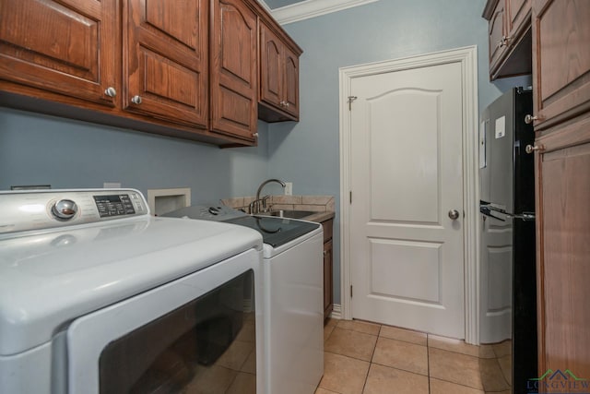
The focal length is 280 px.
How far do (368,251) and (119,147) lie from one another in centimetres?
188

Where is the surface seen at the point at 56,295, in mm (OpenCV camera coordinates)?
(-348, 144, 413)

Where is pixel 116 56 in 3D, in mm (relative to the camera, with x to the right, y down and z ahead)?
(-656, -515, 1039)

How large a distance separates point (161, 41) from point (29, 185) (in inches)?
30.1

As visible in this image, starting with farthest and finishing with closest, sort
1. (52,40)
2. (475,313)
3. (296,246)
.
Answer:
(475,313) → (296,246) → (52,40)

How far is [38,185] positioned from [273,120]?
1.78 meters

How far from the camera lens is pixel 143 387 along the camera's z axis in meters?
0.56

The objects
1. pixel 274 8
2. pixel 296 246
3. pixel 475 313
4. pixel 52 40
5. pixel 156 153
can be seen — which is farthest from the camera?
pixel 274 8

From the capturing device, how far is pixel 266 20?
1.96m

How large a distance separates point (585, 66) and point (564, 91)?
121 millimetres

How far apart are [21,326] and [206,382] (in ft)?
1.60

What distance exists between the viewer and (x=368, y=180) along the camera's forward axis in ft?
7.60

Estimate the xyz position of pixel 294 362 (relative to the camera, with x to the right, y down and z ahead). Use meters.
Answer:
(0.00, 0.75, 1.28)

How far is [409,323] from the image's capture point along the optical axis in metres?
2.23

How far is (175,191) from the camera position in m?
1.68

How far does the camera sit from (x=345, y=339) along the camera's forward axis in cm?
211

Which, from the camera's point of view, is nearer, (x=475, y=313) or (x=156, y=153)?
(x=156, y=153)

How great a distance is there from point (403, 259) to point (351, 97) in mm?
1384

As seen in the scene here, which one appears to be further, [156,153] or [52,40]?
[156,153]

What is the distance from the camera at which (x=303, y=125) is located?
2527 mm

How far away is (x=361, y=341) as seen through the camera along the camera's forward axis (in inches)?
81.6

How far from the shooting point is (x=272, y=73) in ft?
6.73

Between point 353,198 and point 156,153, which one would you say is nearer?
point 156,153
